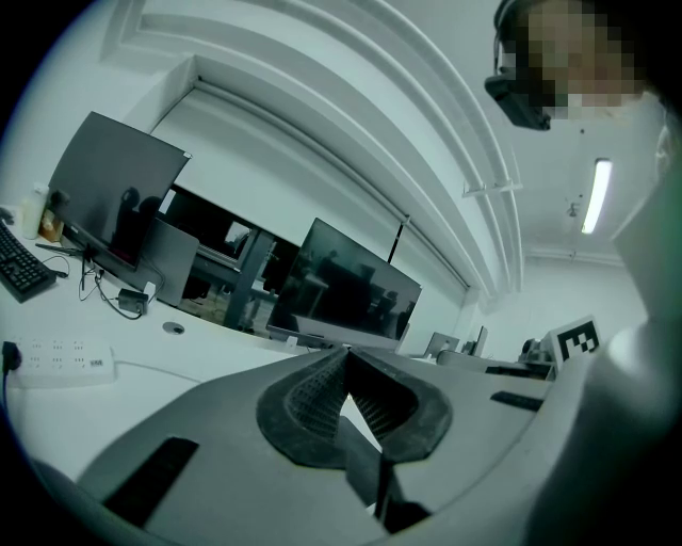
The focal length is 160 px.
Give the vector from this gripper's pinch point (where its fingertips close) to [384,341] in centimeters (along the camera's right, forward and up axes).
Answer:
(17.9, 56.1, -26.2)

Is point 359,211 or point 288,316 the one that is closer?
point 288,316

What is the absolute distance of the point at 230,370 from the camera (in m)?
0.314

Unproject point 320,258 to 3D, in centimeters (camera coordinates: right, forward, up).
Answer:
(-6.5, 47.1, 3.8)

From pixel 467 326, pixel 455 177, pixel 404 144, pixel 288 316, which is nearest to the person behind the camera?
pixel 288 316

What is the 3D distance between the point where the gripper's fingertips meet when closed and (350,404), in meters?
0.424

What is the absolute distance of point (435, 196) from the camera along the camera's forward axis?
1.064 m

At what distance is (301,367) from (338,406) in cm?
4.6

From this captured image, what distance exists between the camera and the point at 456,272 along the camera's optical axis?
5.760 ft

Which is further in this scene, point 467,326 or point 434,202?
point 467,326

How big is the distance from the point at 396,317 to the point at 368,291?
224mm

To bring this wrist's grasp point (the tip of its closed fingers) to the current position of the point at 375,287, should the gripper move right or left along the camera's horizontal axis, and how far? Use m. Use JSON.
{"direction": "right", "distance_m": 0.117}

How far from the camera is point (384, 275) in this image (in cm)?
60.5

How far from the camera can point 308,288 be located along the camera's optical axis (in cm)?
46.7

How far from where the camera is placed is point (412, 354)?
1.506 m

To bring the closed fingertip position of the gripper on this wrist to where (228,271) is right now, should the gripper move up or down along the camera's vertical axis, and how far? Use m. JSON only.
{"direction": "up", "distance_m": 0.053}

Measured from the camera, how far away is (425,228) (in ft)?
4.090

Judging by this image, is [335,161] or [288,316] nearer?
[288,316]

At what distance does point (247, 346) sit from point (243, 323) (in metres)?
0.391

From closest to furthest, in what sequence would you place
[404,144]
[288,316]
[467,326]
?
[288,316], [404,144], [467,326]

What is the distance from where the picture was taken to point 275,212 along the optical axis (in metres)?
0.757

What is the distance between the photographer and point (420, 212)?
1.088 metres

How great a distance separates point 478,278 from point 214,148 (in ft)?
9.309

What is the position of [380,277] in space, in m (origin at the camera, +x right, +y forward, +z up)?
(0.147, 0.598, -0.025)

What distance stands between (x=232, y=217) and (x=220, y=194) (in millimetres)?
126

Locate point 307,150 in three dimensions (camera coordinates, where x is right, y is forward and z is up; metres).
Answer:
(-0.199, 0.783, 0.688)

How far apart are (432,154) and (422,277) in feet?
3.376
